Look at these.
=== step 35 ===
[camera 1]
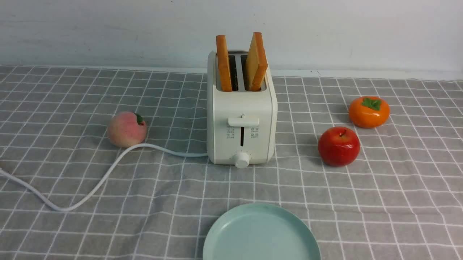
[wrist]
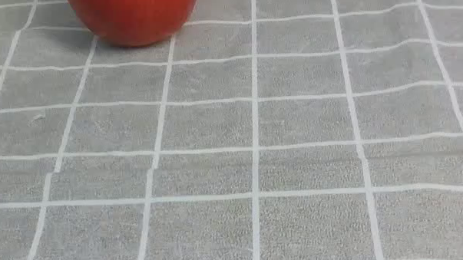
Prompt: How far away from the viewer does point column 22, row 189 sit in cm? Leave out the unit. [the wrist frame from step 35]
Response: 32.2

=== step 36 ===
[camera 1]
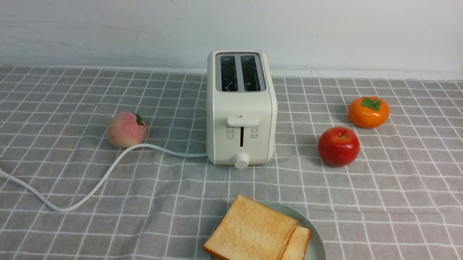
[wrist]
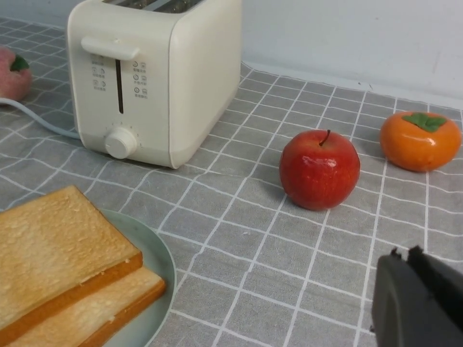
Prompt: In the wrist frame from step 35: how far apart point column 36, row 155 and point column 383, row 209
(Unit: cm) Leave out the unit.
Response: 16.8

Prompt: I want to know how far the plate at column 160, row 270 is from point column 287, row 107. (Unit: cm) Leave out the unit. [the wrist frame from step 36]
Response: 37.3

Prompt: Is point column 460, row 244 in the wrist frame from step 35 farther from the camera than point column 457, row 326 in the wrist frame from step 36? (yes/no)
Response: Yes.

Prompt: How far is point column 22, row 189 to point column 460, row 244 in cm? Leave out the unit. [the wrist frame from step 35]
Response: 19.4

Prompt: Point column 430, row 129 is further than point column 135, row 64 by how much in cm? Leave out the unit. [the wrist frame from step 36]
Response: 8.4

